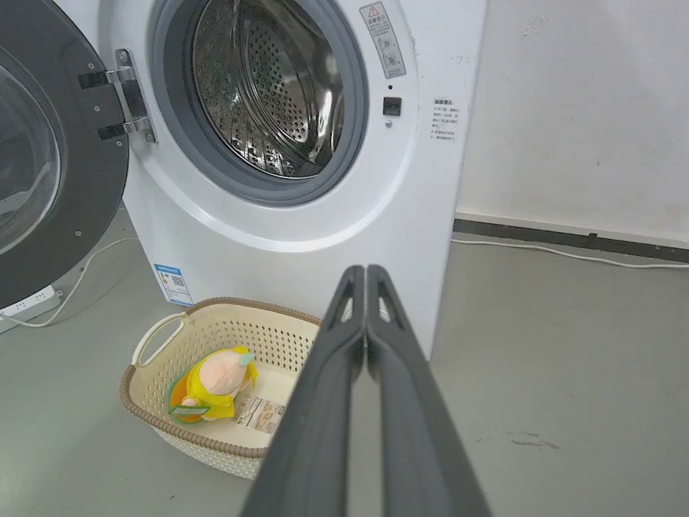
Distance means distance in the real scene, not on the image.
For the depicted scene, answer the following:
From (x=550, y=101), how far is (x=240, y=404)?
93.7cm

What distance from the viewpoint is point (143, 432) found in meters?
0.607

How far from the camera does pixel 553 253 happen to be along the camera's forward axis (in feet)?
3.190

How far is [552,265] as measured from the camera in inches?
36.78

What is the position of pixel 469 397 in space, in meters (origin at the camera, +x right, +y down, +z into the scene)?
(0.227, 0.252, 0.634)

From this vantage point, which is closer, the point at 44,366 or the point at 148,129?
the point at 148,129

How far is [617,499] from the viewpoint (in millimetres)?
483

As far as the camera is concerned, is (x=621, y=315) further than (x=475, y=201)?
No

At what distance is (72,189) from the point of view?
51.8cm

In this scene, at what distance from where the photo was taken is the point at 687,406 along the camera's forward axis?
0.584 metres

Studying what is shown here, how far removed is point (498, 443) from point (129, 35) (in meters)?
0.841

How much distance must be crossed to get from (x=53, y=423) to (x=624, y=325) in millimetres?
1150

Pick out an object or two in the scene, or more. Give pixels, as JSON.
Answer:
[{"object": "white power strip", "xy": [1, 317]}]

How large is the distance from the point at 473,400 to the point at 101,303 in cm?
88.8

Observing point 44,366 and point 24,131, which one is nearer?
point 24,131

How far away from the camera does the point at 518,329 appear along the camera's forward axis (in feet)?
2.477

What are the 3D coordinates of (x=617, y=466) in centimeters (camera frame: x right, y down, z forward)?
(42.4, 32.3, 51.9)

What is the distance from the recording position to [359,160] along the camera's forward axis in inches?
19.53
